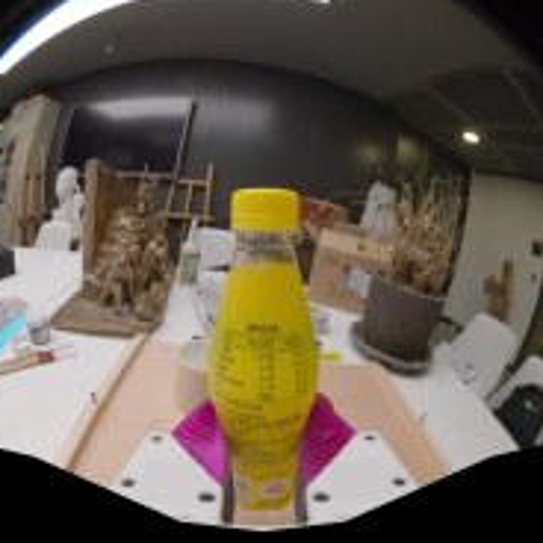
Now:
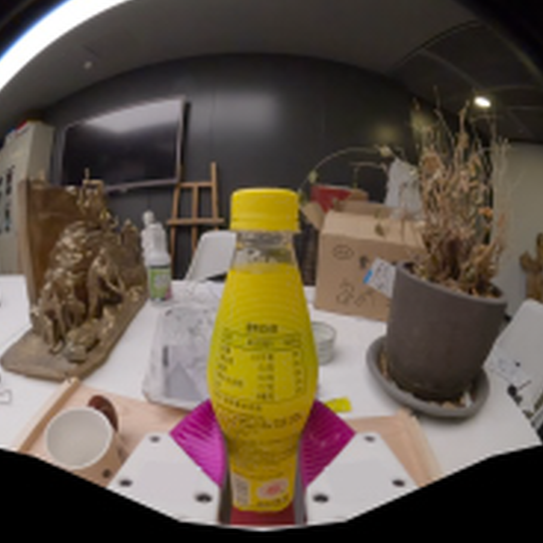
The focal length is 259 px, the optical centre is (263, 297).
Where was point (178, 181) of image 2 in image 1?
[176, 176]
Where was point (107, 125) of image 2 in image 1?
[116, 111]
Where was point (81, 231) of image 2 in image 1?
[136, 216]
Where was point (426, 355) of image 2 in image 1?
[388, 328]
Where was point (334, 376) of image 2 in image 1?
[326, 342]
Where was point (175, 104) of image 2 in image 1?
[184, 102]
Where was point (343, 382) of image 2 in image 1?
[334, 345]
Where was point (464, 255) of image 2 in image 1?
[417, 270]
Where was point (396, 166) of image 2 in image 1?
[376, 189]
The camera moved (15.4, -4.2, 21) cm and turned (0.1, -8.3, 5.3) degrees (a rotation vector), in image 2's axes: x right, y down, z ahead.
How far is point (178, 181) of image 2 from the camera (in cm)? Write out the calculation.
Match in image 1: (176, 176)
Lens distortion: too large to triangulate
Depth ≈ 205.5 cm
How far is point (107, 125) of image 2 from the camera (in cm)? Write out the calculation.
Match in image 1: (116, 111)
Lens distortion: too large to triangulate
Depth ≈ 177.3 cm
